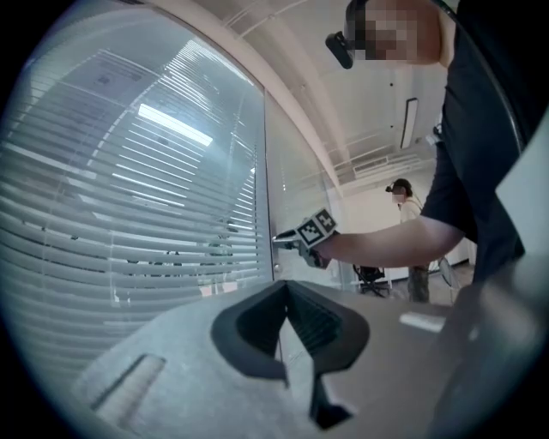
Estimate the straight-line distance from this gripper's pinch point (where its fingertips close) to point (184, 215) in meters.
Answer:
0.26

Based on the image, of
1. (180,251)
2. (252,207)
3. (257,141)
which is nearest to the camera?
(180,251)

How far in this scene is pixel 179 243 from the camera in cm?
23.2

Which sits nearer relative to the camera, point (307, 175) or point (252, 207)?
point (252, 207)

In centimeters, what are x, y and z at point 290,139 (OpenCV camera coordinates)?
(10.5, -59.3, 89.6)

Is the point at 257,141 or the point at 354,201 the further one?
the point at 354,201

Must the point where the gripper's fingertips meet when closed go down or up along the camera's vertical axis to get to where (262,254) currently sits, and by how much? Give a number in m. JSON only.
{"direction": "down", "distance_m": 0.071}

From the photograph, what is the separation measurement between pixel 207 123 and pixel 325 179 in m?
1.51

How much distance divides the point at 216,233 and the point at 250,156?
0.34 meters

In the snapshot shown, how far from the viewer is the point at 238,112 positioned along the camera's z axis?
1.565ft

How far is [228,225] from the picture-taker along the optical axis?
1.144ft

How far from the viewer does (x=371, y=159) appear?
103.67 inches

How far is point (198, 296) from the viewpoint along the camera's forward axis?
0.763 feet

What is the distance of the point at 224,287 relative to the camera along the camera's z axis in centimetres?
28.9

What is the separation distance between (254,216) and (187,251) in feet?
0.79

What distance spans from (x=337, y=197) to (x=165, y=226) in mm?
2309

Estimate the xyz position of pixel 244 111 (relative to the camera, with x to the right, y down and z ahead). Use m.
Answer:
(-0.158, -0.516, 0.516)

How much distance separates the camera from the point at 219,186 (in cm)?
34.9

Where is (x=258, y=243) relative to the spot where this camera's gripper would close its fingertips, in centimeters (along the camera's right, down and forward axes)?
(-6.7, 3.3, 31.0)

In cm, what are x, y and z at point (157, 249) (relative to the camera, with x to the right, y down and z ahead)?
(-22.6, 6.1, 19.1)

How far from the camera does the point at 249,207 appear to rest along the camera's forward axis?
0.43 m

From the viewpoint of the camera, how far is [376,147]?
2311mm

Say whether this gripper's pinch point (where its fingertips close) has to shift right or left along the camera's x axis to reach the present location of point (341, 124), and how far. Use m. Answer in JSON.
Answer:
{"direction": "right", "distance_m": 1.202}

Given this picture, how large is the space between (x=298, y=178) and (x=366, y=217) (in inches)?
110.99

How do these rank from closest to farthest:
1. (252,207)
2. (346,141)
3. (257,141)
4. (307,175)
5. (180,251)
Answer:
1. (180,251)
2. (252,207)
3. (257,141)
4. (307,175)
5. (346,141)

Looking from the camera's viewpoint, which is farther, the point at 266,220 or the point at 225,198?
the point at 266,220

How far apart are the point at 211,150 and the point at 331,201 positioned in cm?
151.1
